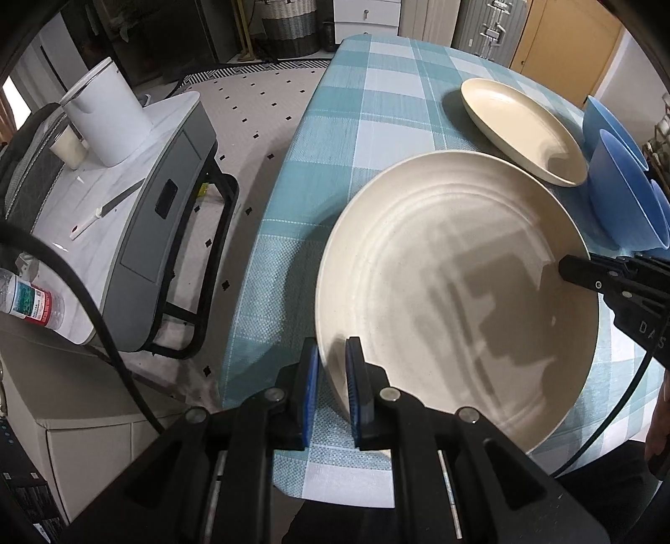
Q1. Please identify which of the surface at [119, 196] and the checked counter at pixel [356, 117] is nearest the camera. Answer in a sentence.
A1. The checked counter at pixel [356, 117] is nearer.

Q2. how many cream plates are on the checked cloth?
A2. There are two cream plates on the cloth.

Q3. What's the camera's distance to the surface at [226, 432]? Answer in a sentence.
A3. Its depth is about 6 cm.

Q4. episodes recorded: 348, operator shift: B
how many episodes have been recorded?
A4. 348 episodes

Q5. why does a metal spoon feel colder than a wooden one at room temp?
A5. Metal conducts heat away from your hand faster than wood does.

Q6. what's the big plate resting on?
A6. A blue and white checked tablecloth

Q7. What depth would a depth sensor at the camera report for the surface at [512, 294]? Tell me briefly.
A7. About 15 cm from the camera.

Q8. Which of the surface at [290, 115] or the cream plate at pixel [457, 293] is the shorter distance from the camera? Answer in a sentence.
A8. It's the cream plate at pixel [457, 293].

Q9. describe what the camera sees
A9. A black gripper is at the edge of a large cream plate on a table with a checked cloth, with another plate and blue bowls further back and a small grey side table on the left.

